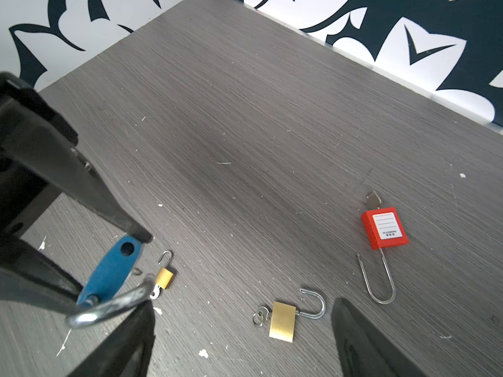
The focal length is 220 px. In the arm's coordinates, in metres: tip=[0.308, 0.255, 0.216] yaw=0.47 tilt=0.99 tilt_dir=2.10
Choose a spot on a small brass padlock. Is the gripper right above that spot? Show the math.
Small brass padlock: pixel (165, 275)
Going straight down, the gripper lands at: (259, 316)
Error right in the image ≈ -0.121 m
Error up in the image ≈ 0.045 m
Image right, in the arm's axes = (cos(yaw), sin(yaw)) = (cos(0.47), sin(0.47)) = (0.892, 0.453)
Image up, in the arm's axes = (-sin(yaw), cos(yaw)) = (-0.453, 0.892)
Move = error right × image right + error up × image up = -0.121 × (0.892, 0.453) + 0.045 × (-0.453, 0.892) = (-0.128, -0.015) m
Target = tip + move = (0.308, 0.255) + (-0.128, -0.015) = (0.180, 0.240) m
Distance to move = √((-0.128)² + (-0.015)²) = 0.129 m
Lined up (within 0.02 m)? 0.129 ≥ 0.02, so no
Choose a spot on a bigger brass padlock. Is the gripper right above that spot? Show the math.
Bigger brass padlock: pixel (285, 312)
Going straight down, the gripper lands at: (259, 316)
Error right in the image ≈ 0.030 m
Error up in the image ≈ 0.003 m
Image right, in the arm's axes = (cos(yaw), sin(yaw)) = (cos(0.47), sin(0.47)) = (0.892, 0.453)
Image up, in the arm's axes = (-sin(yaw), cos(yaw)) = (-0.453, 0.892)
Move = error right × image right + error up × image up = 0.030 × (0.892, 0.453) + 0.003 × (-0.453, 0.892) = (0.025, 0.016) m
Target = tip + move = (0.308, 0.255) + (0.025, 0.016) = (0.333, 0.271) m
Distance to move = √(0.025² + 0.016²) = 0.030 m
Lined up (within 0.02 m)? 0.030 ≥ 0.02, so no
